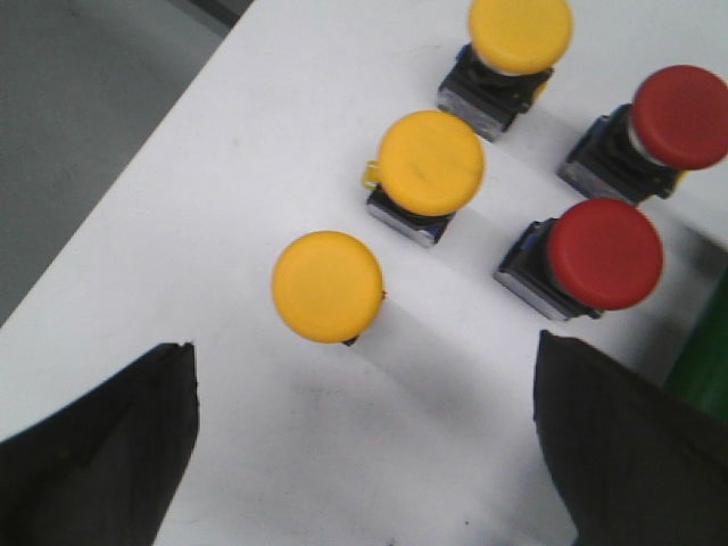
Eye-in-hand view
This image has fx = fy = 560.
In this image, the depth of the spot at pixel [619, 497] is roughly 8.4 centimeters.
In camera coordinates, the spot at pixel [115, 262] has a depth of 26.3 centimeters.
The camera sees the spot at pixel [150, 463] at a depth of 8.9 centimeters.
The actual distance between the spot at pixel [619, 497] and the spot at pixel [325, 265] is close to 11.9 centimeters.
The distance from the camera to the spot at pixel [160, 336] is 25.7 centimeters.
